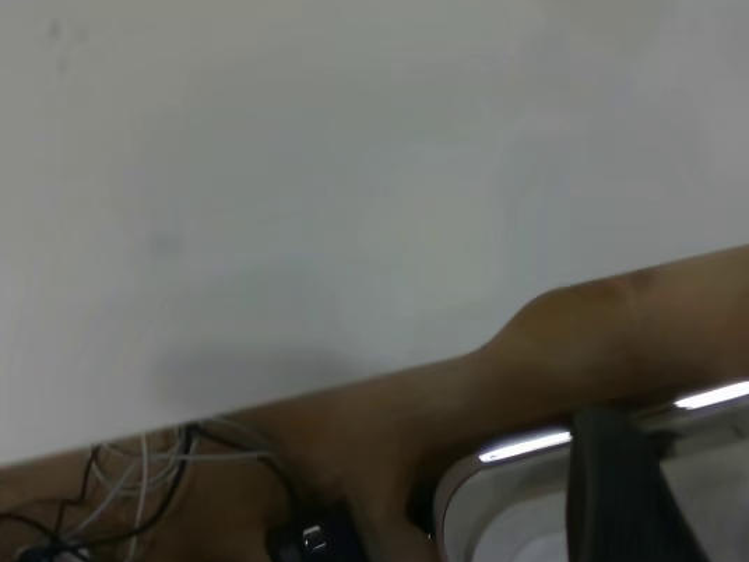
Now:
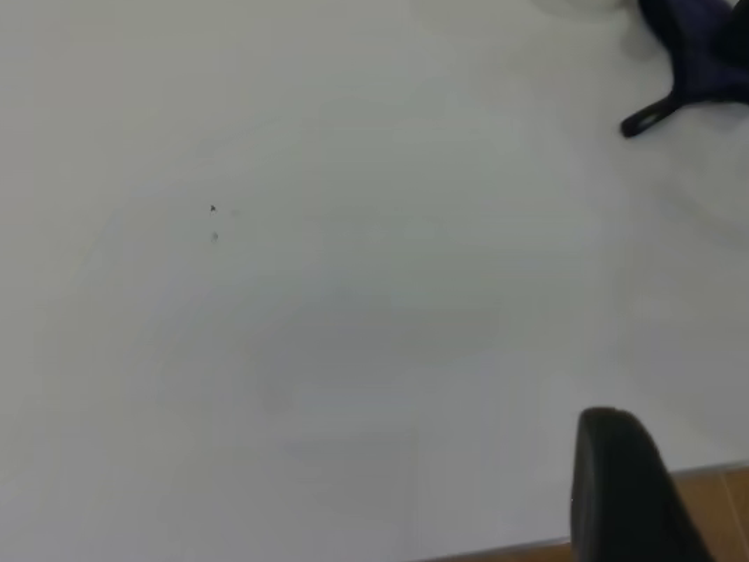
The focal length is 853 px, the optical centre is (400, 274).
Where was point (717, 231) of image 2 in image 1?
[611, 28]
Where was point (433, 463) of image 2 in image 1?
[327, 298]
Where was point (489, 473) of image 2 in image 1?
[381, 303]
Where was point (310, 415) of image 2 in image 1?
[197, 259]
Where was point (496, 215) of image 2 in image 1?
[379, 18]
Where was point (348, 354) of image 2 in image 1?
[229, 190]
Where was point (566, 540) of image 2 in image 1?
[454, 359]
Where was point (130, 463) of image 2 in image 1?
[13, 321]
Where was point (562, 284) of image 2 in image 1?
[450, 99]
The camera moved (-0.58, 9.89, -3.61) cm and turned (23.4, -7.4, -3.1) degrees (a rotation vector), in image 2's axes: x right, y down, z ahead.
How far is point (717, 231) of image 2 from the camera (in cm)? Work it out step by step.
Same point in image 1: (611, 28)
Lens distortion: small
Corrected for the turn = (611, 28) rotated by (-23.4, 7.4, 3.1) degrees = (729, 396)
Shift in y = 396 − 231 = 165 px
Pixels from centre = 396 − 274 = 122 px
Depth = (focal length × move down − pixels from centre × move ahead) / shift = (853 × 9.89 − 122 × (-3.61)) / 165 = (8436.17 − (-440.42)) / 165 = 8876.59 / 165 = 53.8 cm
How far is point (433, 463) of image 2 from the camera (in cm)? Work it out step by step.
Same point in image 1: (327, 298)
Lens distortion: small
Corrected for the turn = (327, 298) rotated by (-23.4, 7.4, 3.1) degrees = (426, 670)
Shift in y = 670 − 463 = 207 px
Pixels from centre = 670 − 274 = 396 px
Depth = (focal length × move down − pixels from centre × move ahead) / shift = (853 × 9.89 − 396 × (-3.61)) / 207 = (8436.17 − (-1429.56)) / 207 = 9865.73 / 207 = 47.7 cm
